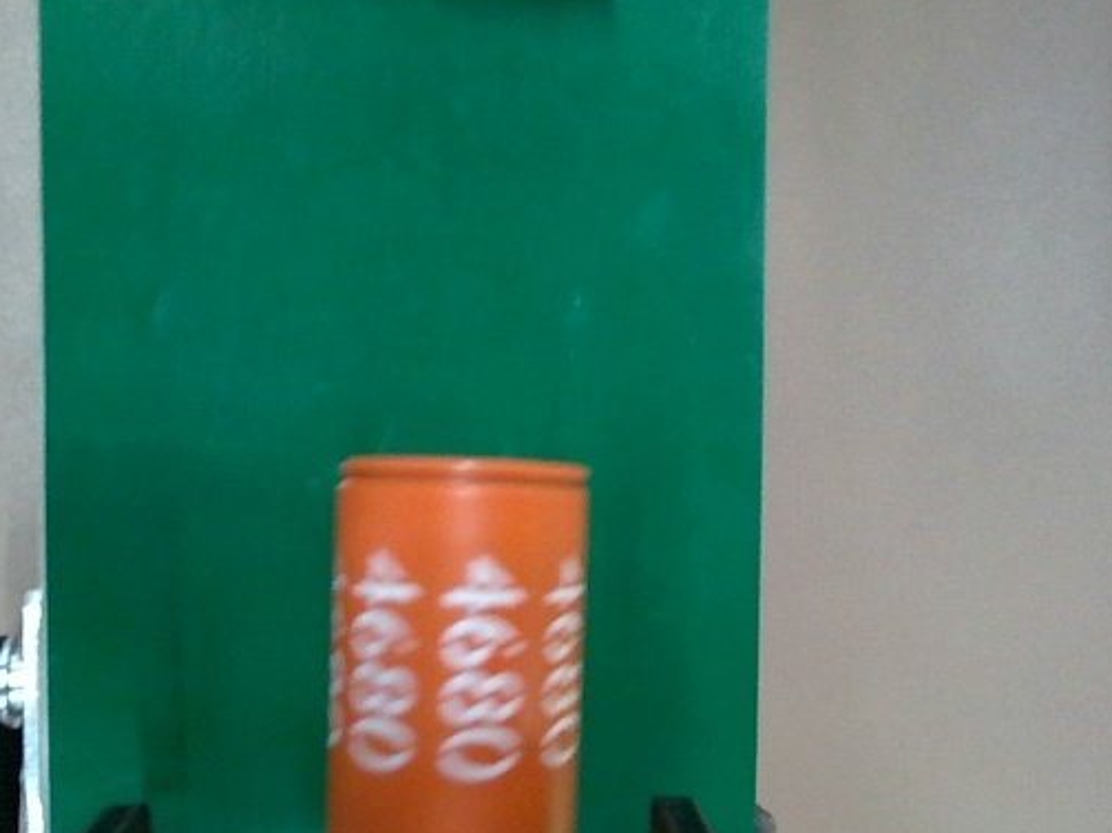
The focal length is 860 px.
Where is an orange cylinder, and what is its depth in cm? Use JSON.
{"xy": [460, 553], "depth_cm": 13.4}
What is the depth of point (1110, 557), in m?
0.31
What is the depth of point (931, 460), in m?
0.29
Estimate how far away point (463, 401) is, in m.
0.17
